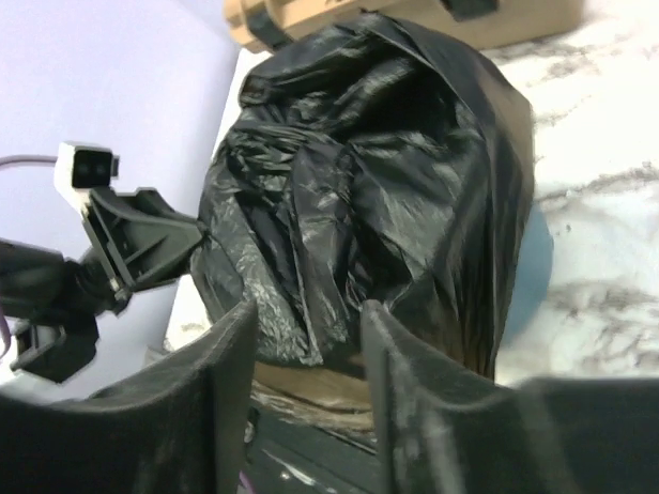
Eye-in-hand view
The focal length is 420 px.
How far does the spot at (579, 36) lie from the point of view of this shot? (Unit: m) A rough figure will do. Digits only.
0.47
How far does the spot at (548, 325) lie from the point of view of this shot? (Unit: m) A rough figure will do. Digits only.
0.42
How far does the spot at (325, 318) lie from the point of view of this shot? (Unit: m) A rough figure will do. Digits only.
0.23
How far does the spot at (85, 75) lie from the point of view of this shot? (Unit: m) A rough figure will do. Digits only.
0.79
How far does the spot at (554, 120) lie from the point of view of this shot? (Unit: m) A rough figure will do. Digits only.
0.46
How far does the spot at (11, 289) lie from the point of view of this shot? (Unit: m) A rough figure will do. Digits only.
0.37
